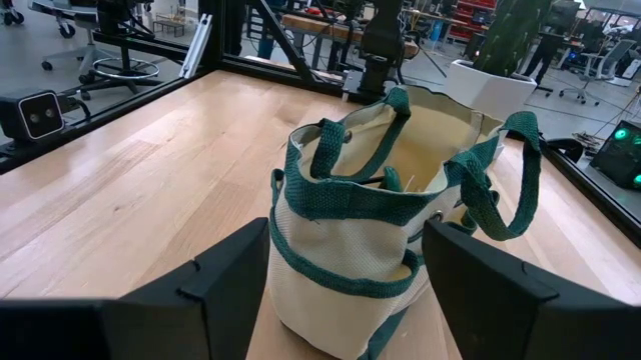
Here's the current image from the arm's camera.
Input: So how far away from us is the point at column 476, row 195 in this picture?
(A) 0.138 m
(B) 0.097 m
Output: (A) 0.138 m
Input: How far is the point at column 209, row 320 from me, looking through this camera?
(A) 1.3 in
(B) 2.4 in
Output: (B) 2.4 in
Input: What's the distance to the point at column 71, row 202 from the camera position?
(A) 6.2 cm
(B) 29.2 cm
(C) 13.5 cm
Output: (B) 29.2 cm
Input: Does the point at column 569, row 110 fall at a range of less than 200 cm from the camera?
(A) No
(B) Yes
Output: (A) No
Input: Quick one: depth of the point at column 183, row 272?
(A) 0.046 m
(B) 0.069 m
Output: (B) 0.069 m
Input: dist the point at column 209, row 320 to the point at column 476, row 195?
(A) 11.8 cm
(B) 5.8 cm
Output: (A) 11.8 cm
